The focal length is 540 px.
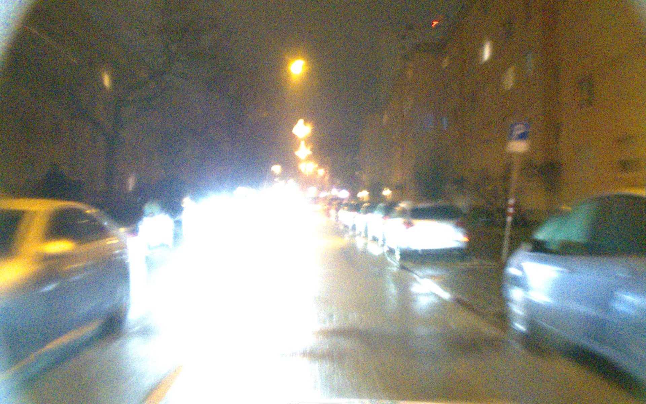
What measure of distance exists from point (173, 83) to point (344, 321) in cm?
1741

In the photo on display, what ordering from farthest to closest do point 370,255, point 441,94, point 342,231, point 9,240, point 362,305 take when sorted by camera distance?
point 441,94, point 342,231, point 370,255, point 362,305, point 9,240

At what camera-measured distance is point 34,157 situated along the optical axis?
36.1 metres

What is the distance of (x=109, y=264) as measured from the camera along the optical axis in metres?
5.78

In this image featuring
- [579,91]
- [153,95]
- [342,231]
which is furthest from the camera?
[342,231]

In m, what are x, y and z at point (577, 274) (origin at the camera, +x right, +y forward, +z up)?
(2.31, 5.03, -0.67)

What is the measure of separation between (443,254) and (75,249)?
1012 cm

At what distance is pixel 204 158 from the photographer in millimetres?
51403

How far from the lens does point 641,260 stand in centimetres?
417

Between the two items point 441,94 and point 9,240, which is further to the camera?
point 441,94

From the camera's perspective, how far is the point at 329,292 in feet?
30.3

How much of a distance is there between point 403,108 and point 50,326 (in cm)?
6154

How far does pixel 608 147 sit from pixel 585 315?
17.8 m

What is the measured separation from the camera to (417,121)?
5334cm

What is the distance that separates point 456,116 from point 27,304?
43.8 meters

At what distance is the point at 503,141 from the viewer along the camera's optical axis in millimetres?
12864

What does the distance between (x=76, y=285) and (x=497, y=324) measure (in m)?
4.90

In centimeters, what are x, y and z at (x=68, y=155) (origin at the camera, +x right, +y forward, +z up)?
(-1957, 4086, 310)

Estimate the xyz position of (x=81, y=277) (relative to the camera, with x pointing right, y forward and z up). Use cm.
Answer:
(-230, 506, -70)

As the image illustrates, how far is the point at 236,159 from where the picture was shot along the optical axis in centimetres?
7603

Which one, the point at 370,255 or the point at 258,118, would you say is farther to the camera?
the point at 258,118

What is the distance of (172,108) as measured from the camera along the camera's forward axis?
28974 millimetres

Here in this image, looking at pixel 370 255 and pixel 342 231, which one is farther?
pixel 342 231
